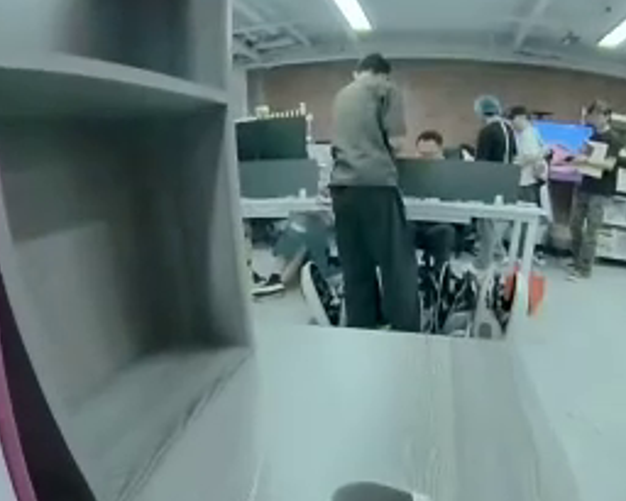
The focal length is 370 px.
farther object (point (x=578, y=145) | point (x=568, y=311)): point (x=578, y=145)
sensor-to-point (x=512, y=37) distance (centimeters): 392
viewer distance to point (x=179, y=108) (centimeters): 36
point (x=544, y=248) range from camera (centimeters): 382
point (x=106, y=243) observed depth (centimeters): 38
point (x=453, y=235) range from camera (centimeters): 253
